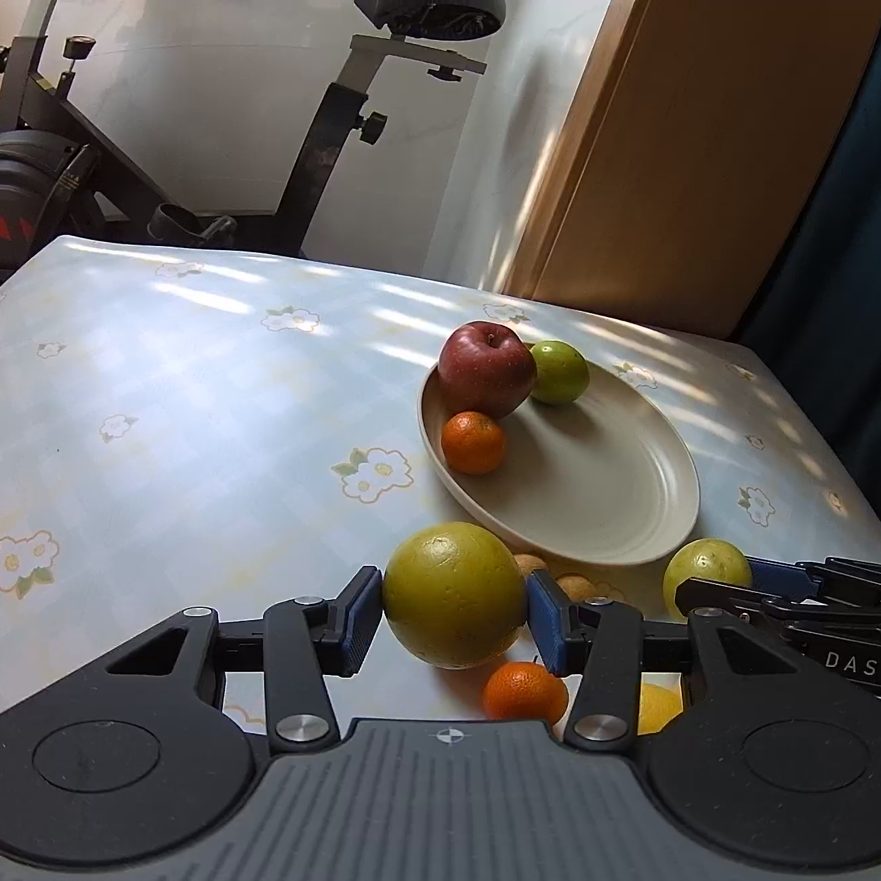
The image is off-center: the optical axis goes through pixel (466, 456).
Q: Give the position of the glossy red apple in the camera frame (x right, y down, z forward), in cm.
A: 1.9, -5.2, 29.2
